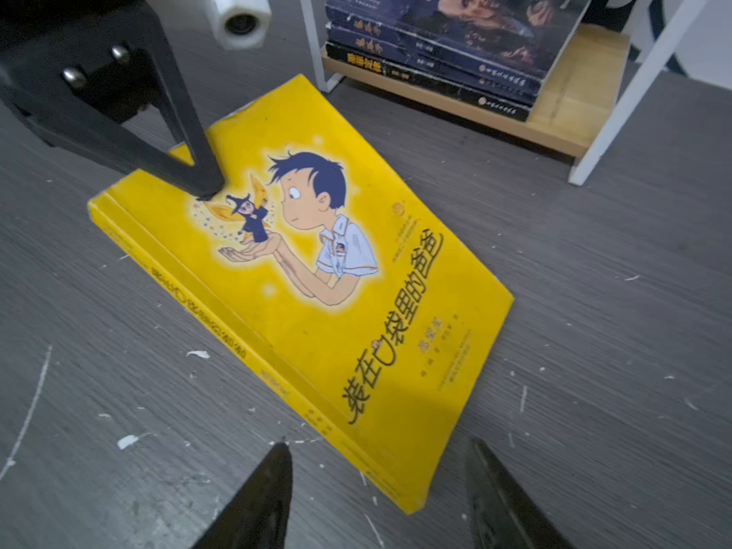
- If the navy book at x=498, y=39 were moved to the other side of the bright yellow book at x=315, y=266, which way would it travel in the picture, right or left? Return JSON.
- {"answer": "left"}
- Suppose the bright yellow book at x=315, y=266 were placed in the navy book at x=498, y=39's spot. Would it appear smaller in the camera image than it does now? Return JSON.
- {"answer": "yes"}
- Keeping the bright yellow book at x=315, y=266 visible while masking the navy book at x=498, y=39, from which side of the image should a card slide in: right or left? Return JSON.
- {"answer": "right"}
